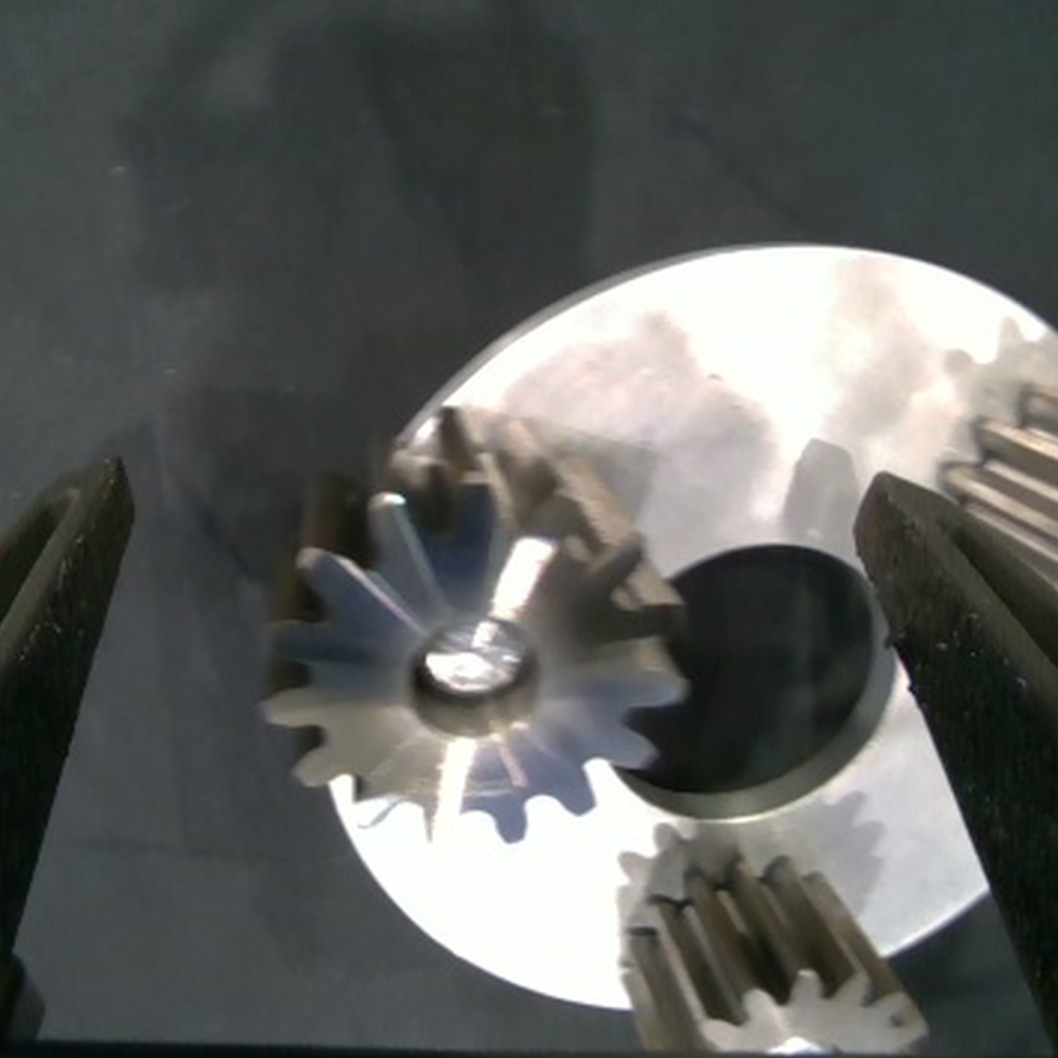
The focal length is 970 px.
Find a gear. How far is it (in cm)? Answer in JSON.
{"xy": [755, 973], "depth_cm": 15.0}
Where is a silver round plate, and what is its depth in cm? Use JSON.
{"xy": [755, 374], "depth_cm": 13.7}
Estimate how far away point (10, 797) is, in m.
0.09
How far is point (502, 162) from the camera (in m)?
0.13
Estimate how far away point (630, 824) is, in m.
0.17
